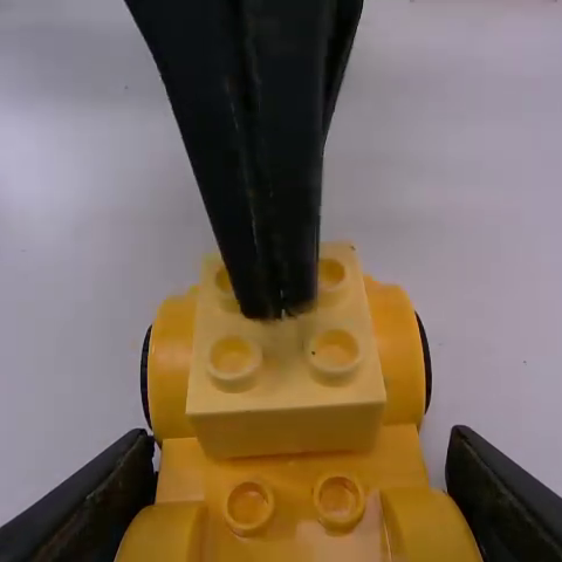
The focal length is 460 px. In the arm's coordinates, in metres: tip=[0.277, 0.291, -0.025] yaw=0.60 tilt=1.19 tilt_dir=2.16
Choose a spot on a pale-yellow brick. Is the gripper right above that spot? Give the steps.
Pale-yellow brick: pixel (292, 431)
Spot straight below the gripper: (302, 454)
Error right in the image ≈ -0.002 m
Error up in the image ≈ -0.003 m
Image right, in the arm's axes = (cos(yaw), sin(yaw)) = (cos(0.60), sin(0.60)) = (0.825, 0.565)
Image up, in the arm's axes = (-sin(yaw), cos(yaw)) = (-0.565, 0.825)
Move = error right * image right + error up * image up = -0.002 * (0.825, 0.565) + (-0.003) * (-0.565, 0.825) = (0.000, -0.004) m
Goal = tip + move = (0.277, 0.291) + (0.000, -0.004) = (0.277, 0.287) m
Length of the move = sqrt(0.000^2 + (-0.004)^2) = 0.004 m
Lined up (within 0.02 m)? 0.004 < 0.02, so yes
